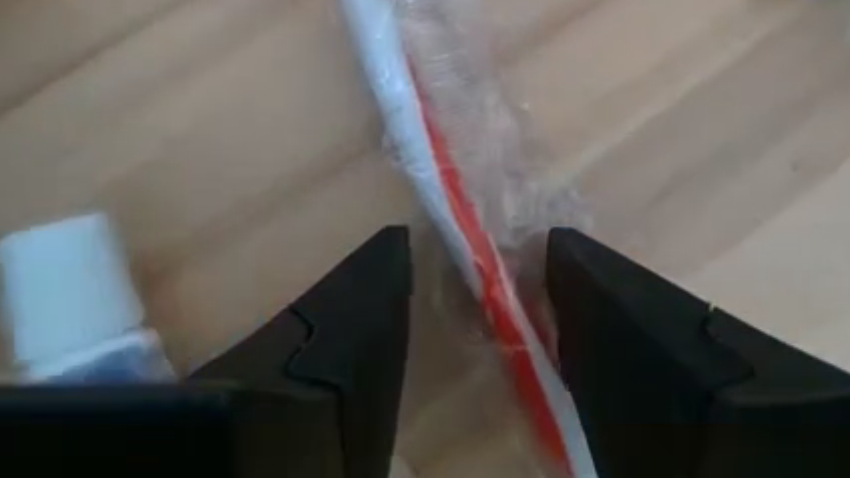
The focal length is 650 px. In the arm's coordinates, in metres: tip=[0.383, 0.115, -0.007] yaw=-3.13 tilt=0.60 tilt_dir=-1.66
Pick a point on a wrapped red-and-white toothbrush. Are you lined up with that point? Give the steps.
Wrapped red-and-white toothbrush: at (447, 211)
Going straight down, the gripper lands at: (481, 262)
Error right in the image: about -0.007 m
Error up in the image: about 0.008 m
Image right, in the arm's axes = (cos(yaw), sin(yaw)) = (cos(-3.13), sin(-3.13)) = (-1.000, -0.012)
Image up, in the arm's axes = (-sin(yaw), cos(yaw)) = (0.012, -1.000)
Move = error right * image right + error up * image up = -0.007 * (-1.000, -0.012) + 0.008 * (0.012, -1.000) = (0.007, -0.008) m
New position = tip + move = (0.383, 0.115) + (0.007, -0.008) = (0.390, 0.107) m
Length of the move = sqrt(0.007^2 + (-0.008)^2) = 0.011 m
Lined up (within 0.02 m)? 0.011 < 0.02, so yes
